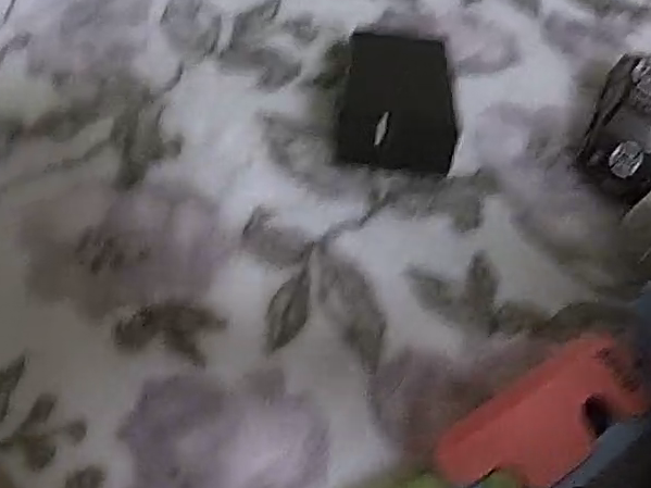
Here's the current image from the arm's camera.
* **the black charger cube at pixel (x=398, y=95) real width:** 3.9 cm
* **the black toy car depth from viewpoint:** 22.3 cm
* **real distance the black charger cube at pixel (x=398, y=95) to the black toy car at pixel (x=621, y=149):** 9.1 cm
